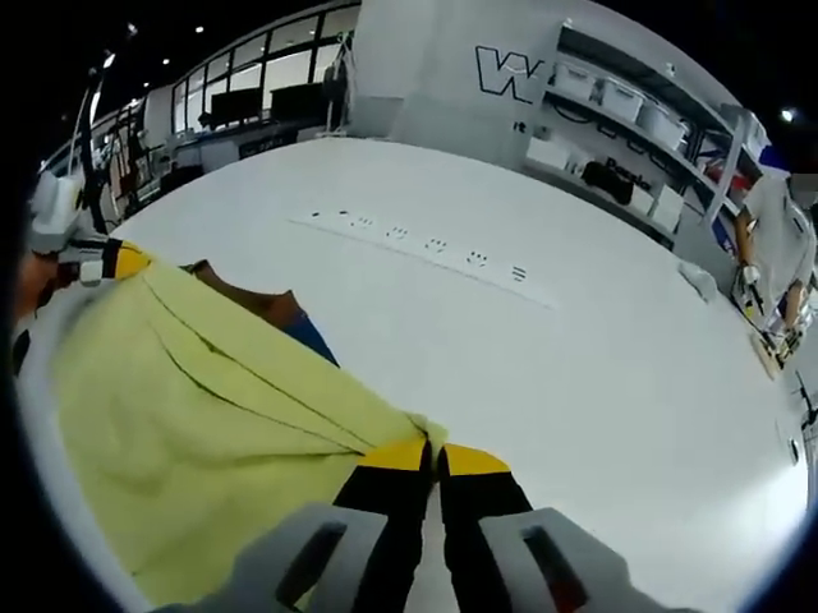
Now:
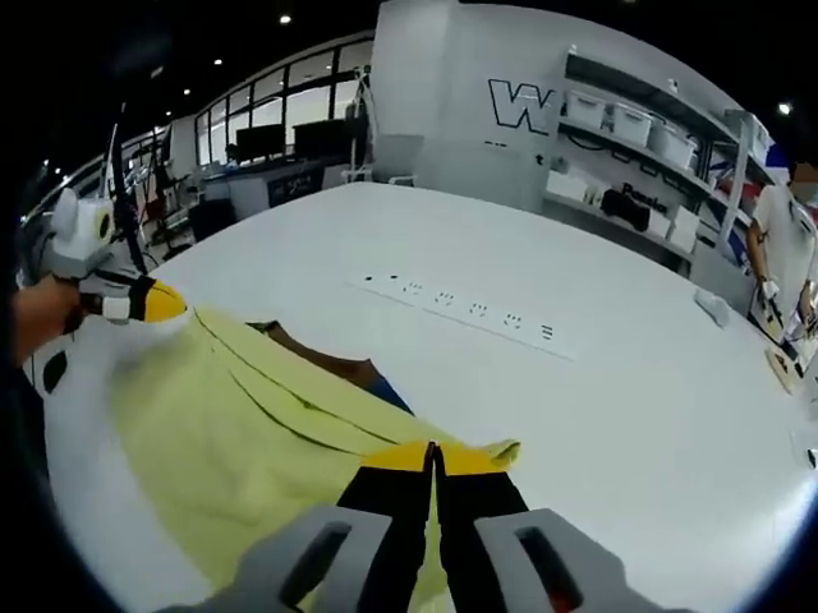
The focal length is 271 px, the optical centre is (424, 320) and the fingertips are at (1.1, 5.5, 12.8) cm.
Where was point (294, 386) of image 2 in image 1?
[204, 327]
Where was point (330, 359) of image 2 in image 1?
[251, 296]
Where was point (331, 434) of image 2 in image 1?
[230, 383]
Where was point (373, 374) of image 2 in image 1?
[293, 309]
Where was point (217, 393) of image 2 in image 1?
[134, 344]
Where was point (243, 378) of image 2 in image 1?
[160, 324]
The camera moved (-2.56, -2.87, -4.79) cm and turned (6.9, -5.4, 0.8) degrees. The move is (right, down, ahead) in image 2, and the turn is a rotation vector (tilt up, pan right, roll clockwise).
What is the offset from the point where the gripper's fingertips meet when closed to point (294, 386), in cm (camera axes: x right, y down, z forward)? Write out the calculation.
In image 1: (204, 327)
Lens distortion: too large to triangulate
Depth by eye ≈ 18.6 cm
Right of the camera ≈ -9.9 cm
Down from the camera ≈ 5.1 cm
From the fingertips = (right, down, depth) - fingertips = (-9.9, 5.1, 18.6) - (1.1, 5.5, 12.8) = (-11.0, -0.4, 5.8) cm
Between the fingers? no
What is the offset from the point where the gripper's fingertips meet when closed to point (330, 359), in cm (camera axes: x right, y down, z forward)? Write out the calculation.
In image 1: (251, 296)
Lens distortion: too large to triangulate
Depth by eye ≈ 21.9 cm
Right of the camera ≈ -8.0 cm
Down from the camera ≈ 3.4 cm
From the fingertips = (right, down, depth) - fingertips = (-8.0, 3.4, 21.9) - (1.1, 5.5, 12.8) = (-9.1, -2.1, 9.1) cm
Between the fingers? no
